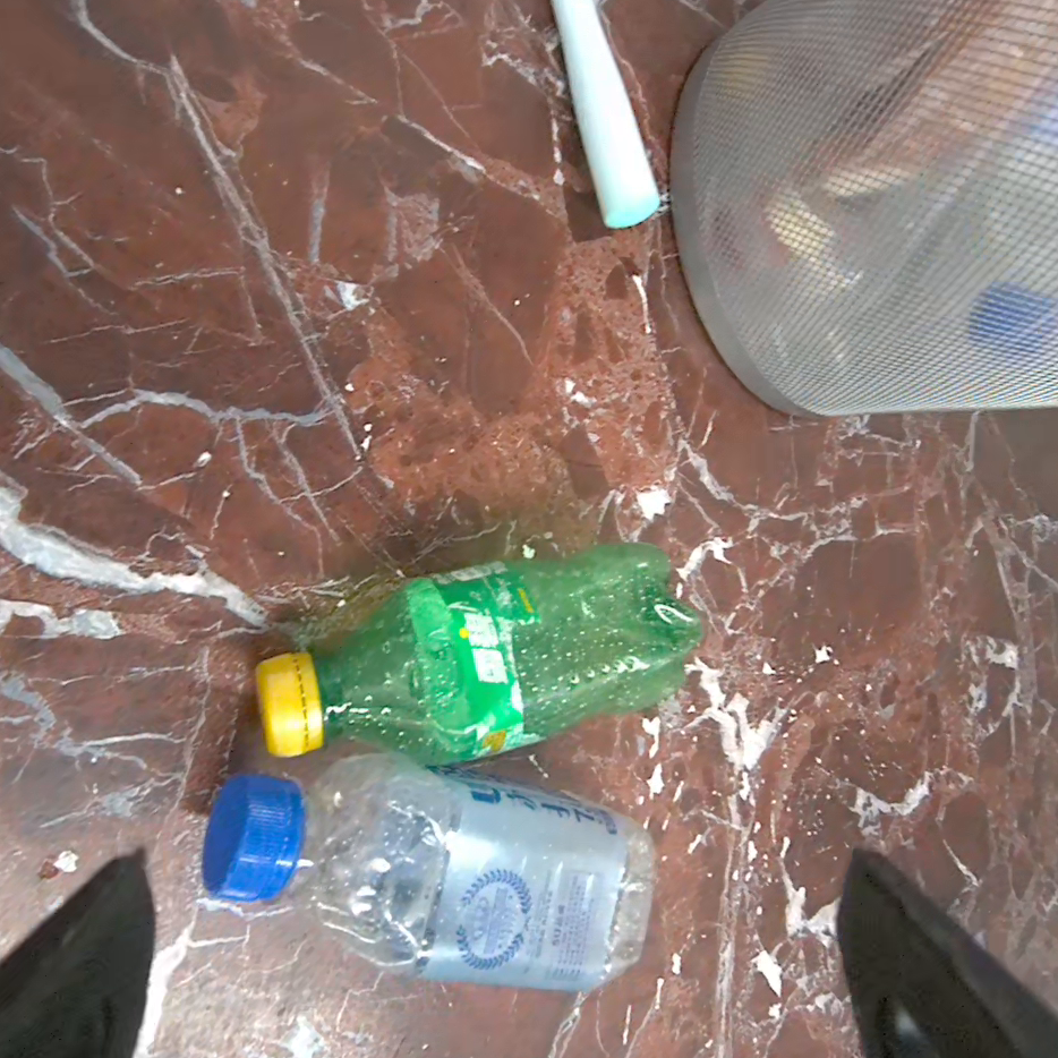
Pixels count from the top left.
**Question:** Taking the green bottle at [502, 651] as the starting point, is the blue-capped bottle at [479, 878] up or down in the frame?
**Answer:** down

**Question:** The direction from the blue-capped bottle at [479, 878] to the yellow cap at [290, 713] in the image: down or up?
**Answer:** up

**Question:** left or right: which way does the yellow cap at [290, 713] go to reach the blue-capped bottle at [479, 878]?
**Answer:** right

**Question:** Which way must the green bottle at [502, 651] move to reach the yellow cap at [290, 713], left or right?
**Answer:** left

